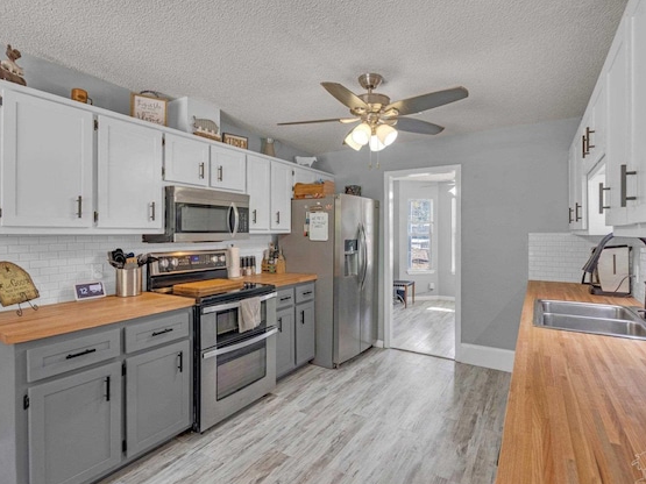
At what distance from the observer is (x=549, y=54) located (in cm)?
218

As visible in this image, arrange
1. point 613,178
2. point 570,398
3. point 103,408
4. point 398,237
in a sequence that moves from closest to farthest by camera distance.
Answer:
point 570,398
point 613,178
point 103,408
point 398,237

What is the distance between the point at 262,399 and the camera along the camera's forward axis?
3.01 metres

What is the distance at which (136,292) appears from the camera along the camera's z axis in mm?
2567

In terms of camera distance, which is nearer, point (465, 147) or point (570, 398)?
point (570, 398)

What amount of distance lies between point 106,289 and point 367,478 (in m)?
2.13

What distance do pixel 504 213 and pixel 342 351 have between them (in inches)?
86.1

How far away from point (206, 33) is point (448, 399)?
125 inches

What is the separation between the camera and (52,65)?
2320 millimetres

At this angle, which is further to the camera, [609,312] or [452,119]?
[452,119]

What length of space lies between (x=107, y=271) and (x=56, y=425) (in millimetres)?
1094

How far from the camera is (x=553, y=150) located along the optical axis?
3.44m

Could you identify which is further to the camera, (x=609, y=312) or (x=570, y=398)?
(x=609, y=312)

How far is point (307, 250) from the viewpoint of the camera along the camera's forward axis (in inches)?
151

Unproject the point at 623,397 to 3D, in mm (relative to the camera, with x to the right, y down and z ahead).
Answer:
(886, 458, 1059)

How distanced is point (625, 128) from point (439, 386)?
2.67 meters

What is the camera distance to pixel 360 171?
4523 mm

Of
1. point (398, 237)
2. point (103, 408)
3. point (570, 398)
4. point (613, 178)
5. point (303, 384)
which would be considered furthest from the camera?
point (398, 237)

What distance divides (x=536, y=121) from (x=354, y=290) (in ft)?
7.98

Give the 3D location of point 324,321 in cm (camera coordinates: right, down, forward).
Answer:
(1, 82, 372)

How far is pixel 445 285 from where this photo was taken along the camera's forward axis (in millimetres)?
7119

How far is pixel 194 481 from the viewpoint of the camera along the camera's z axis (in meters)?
2.03

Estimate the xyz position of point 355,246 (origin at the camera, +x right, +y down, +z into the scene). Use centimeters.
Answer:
(35, 5, 390)
